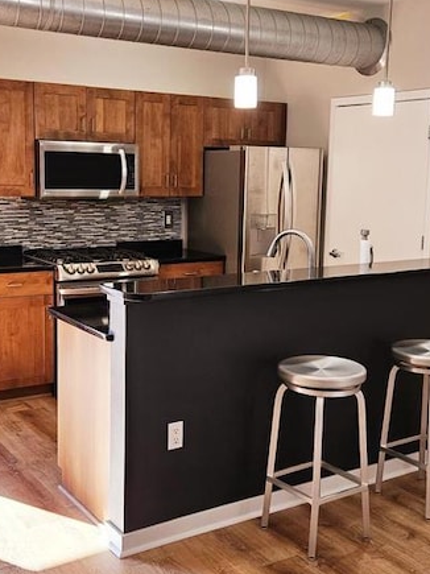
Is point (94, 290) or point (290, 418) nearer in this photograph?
point (290, 418)

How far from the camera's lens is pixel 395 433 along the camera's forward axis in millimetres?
3900

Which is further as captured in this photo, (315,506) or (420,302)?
(420,302)

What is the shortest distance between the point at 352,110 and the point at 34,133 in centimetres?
224

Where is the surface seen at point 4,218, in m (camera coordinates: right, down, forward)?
(-1.49, -0.49, 5.30)

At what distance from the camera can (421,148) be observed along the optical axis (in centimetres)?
482

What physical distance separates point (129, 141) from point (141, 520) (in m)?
3.10

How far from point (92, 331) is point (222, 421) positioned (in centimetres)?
68

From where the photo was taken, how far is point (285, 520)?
11.0 ft

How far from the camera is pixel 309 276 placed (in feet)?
11.0

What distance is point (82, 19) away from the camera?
3777 millimetres

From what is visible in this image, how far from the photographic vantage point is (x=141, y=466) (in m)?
3.03

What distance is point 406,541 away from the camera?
3.18 metres

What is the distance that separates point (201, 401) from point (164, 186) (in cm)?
279

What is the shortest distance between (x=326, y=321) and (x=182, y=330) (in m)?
0.80

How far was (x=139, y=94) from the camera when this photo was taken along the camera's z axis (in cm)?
542

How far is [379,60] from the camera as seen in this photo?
4.96 metres

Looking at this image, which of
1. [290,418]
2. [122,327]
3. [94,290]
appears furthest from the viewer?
[94,290]

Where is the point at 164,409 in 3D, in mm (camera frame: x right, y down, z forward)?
(-207, 500, 3062)

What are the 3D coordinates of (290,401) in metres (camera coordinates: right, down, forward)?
(0.35, 0.53, 3.47)

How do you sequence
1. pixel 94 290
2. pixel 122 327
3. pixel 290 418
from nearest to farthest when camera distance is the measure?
pixel 122 327 → pixel 290 418 → pixel 94 290

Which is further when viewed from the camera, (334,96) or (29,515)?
(334,96)

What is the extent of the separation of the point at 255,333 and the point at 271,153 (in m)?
2.53
